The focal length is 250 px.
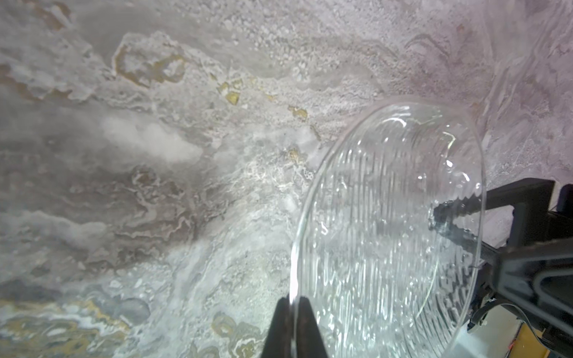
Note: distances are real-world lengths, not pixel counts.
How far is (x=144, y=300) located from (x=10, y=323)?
1.58 inches

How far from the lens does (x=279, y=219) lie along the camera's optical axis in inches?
5.35

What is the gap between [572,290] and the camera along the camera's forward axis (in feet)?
0.32

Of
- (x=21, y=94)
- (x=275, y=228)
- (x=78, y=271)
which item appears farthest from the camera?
(x=275, y=228)

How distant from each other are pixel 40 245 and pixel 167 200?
0.04 meters

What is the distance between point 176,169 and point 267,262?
7.1 cm

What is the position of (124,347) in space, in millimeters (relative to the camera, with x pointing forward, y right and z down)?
(116, -72, 70)

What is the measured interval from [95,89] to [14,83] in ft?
0.06

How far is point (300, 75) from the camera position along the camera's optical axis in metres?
0.11

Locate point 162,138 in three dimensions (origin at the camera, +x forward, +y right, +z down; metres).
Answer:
(0.095, -0.047, -0.014)

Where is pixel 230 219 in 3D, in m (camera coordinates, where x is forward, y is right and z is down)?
(0.121, -0.026, 0.018)

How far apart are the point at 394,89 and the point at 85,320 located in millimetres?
184

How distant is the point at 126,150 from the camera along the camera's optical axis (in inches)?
3.58

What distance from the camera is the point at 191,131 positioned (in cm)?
9.9

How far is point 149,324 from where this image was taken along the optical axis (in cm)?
11.9

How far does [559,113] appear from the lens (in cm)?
30.7

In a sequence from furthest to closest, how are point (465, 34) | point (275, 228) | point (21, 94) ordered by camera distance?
1. point (465, 34)
2. point (275, 228)
3. point (21, 94)

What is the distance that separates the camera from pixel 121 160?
0.09 meters

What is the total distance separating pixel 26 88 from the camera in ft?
0.24

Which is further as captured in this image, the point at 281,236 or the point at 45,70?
the point at 281,236

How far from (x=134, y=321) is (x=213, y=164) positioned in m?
0.07

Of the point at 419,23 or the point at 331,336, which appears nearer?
the point at 331,336

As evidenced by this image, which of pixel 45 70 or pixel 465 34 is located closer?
pixel 45 70
